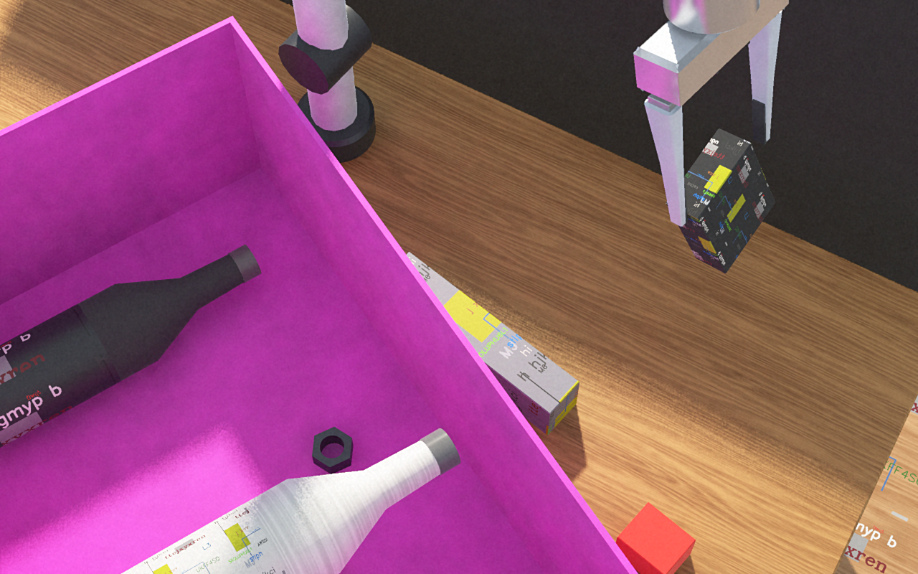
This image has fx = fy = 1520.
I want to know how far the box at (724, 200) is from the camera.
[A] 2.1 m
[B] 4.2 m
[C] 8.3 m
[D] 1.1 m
D
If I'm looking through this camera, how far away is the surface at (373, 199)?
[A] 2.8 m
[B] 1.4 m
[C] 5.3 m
B
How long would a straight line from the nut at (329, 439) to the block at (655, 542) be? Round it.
0.3 m
